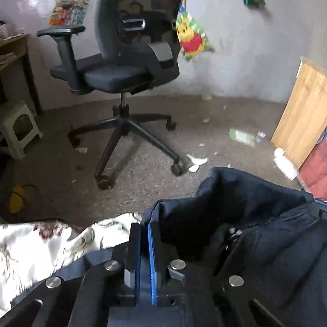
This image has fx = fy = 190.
[request] Tell me whether the spot at pixel 14,199 is closer to the camera than the small pale green plastic stool at 14,127. Yes or no?
[reply] Yes.
[request] Given 100 inches, is the spot at pixel 127,137 nearer the camera than that? Yes or no?
[reply] Yes.
[request] So how far is the small pale green plastic stool at 14,127 from the spot at pixel 24,268? (Unit: inches)
[reply] Approximately 44.1 inches.
[request] Is the spot at pixel 95,220 nearer to the camera than the spot at pixel 136,144, or the other way round?
[reply] The spot at pixel 95,220.
[request] Distance from camera: which is greater, the spot at pixel 154,124 or the spot at pixel 24,268?
[reply] The spot at pixel 154,124.
[request] Is the spot at pixel 121,232 nearer than 16 inches to the camera or not? Yes or no?
[reply] Yes.
[request] What's the straight distance from the spot at pixel 95,220 over to the spot at pixel 14,199? (Unit: inches)
[reply] Approximately 19.1 inches.
[request] Between the spot at pixel 136,144 and the spot at pixel 121,232, what's the distance? (Unit: inches)
[reply] Approximately 34.4 inches.
